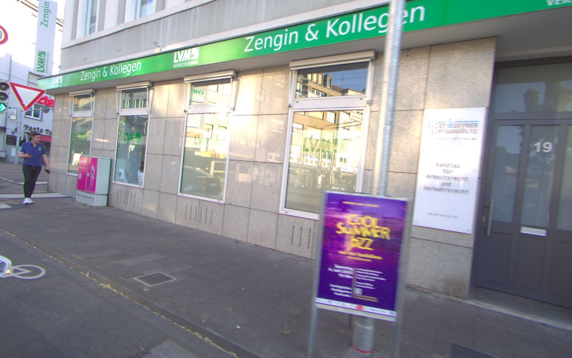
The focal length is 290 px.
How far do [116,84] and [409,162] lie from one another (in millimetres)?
7705

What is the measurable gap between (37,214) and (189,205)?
3396 mm

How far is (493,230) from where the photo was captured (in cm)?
421

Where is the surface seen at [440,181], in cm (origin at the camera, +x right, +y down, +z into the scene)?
(208, -7, 399)

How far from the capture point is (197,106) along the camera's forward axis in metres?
6.51

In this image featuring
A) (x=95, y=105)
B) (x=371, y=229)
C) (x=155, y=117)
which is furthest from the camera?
(x=95, y=105)

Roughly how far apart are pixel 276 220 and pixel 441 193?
271 cm

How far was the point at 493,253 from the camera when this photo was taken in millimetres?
4231

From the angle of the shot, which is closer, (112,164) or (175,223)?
(175,223)

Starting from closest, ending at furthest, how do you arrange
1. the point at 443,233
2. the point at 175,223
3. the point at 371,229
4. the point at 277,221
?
the point at 371,229, the point at 443,233, the point at 277,221, the point at 175,223

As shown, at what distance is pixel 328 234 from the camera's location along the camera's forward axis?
4.80 metres

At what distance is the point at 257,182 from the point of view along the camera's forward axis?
18.3 ft

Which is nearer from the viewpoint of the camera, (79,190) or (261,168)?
(261,168)

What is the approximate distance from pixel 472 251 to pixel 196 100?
615 centimetres

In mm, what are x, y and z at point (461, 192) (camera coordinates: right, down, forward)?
(2255, 69, 3817)

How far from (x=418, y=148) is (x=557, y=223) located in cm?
200

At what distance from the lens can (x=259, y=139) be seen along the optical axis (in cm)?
559

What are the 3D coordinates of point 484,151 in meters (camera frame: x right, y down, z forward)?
(2.49, -0.43, 3.71)

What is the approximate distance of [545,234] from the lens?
155 inches

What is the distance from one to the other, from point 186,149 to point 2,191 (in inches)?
292

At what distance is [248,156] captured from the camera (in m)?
5.72

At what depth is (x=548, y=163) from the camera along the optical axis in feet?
13.0

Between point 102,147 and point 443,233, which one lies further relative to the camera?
point 102,147
